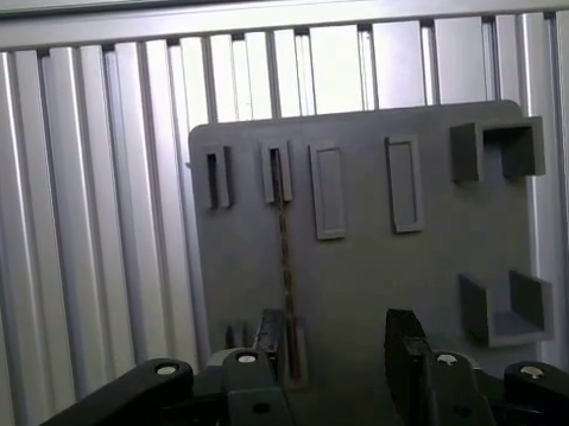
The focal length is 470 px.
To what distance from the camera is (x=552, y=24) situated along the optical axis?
0.288m

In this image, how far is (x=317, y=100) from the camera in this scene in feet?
0.948

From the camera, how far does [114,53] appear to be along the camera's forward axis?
291 mm

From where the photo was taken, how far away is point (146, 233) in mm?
296

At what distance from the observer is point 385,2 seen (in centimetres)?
28.5

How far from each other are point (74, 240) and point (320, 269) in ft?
0.507

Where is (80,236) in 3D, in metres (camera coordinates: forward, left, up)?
(0.297, 0.127, -0.015)

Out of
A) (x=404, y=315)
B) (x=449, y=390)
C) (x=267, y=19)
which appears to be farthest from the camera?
(x=267, y=19)

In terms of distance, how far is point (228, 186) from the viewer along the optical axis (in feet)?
0.904

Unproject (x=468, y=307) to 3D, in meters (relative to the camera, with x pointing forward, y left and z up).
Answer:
(0.282, -0.112, -0.058)

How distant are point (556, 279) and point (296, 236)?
0.172 metres

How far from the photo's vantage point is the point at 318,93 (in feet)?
0.947

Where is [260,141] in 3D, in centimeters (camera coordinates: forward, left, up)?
(28.1, 1.4, 4.3)

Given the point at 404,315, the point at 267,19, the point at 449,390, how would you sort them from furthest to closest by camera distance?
1. the point at 267,19
2. the point at 404,315
3. the point at 449,390

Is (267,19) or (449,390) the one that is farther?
(267,19)

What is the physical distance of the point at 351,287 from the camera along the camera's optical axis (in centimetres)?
29.2

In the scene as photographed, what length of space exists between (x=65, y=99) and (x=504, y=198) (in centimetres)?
27.9

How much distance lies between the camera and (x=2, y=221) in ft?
0.971

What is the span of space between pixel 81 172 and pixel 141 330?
0.348ft

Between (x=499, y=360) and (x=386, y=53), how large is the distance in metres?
0.207

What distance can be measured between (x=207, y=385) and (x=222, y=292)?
0.182m

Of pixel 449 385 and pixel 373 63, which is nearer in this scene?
pixel 449 385

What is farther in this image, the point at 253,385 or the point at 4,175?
the point at 4,175
